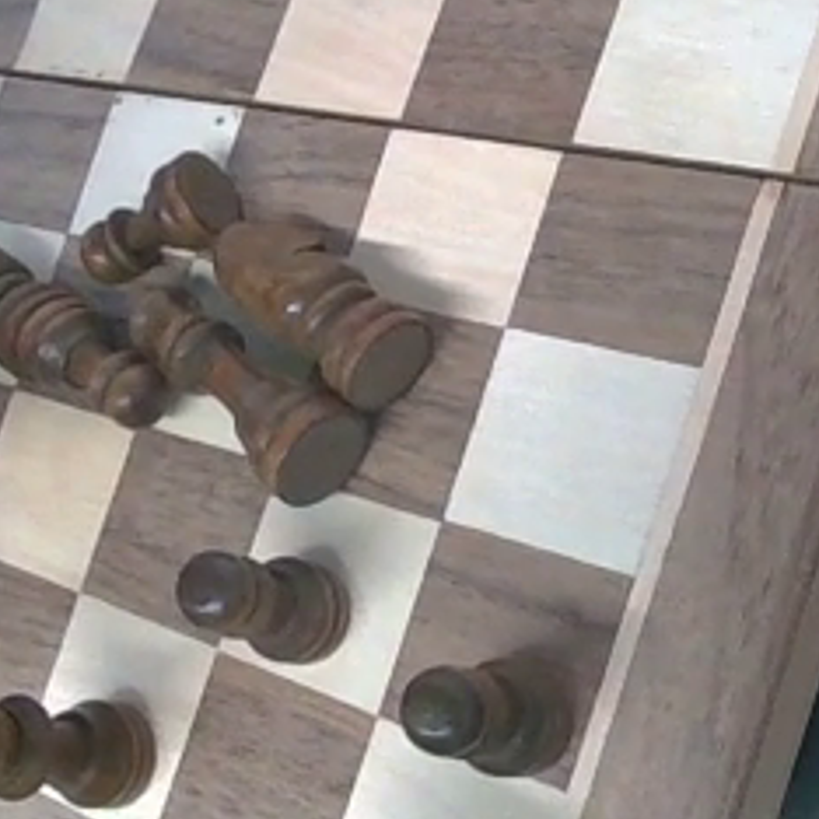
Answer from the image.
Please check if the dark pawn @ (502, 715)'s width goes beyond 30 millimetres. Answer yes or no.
no
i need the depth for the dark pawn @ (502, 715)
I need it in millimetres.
169 millimetres
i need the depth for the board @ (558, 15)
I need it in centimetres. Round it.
21 centimetres
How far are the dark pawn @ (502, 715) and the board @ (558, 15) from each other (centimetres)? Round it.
11 centimetres
